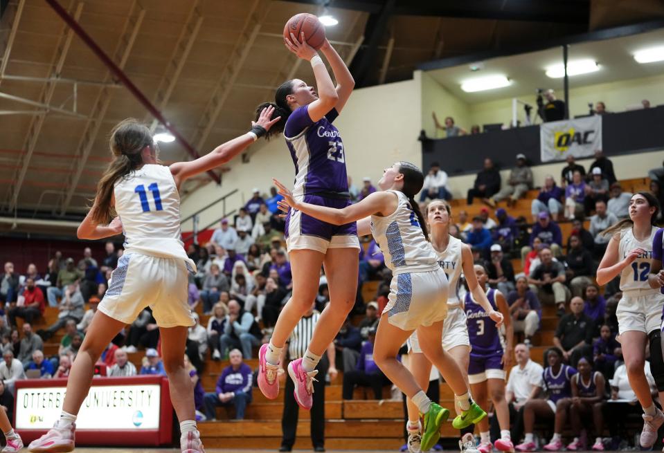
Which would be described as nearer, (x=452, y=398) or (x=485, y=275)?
(x=485, y=275)

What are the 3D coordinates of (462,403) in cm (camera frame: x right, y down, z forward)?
(99, 135, 616)

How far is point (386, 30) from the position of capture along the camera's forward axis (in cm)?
2258

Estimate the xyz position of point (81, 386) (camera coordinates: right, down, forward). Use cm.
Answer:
(-154, 99, 496)

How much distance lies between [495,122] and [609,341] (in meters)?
14.0

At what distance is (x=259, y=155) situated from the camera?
25.1 metres

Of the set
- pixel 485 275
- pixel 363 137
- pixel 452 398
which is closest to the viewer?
pixel 485 275

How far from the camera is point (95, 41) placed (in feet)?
67.8

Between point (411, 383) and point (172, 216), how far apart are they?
212cm

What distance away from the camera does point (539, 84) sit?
23.5m

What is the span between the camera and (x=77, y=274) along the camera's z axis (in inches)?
821

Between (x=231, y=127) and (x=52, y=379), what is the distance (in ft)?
46.7

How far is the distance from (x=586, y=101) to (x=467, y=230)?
28.0 ft

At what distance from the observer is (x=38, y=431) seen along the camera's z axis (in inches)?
424

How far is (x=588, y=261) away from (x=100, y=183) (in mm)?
11049

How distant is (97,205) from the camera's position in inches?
207

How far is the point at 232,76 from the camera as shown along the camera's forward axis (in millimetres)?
22062

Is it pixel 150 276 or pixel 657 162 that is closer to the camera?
pixel 150 276

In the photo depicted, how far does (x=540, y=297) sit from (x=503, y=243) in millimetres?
2483

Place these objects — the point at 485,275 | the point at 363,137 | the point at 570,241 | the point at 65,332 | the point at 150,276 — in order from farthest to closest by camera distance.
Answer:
the point at 363,137 → the point at 65,332 → the point at 570,241 → the point at 485,275 → the point at 150,276

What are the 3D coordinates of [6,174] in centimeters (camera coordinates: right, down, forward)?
(-971, -155, 2405)

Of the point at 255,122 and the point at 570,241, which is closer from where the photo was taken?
the point at 255,122

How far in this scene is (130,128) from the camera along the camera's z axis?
17.3 feet
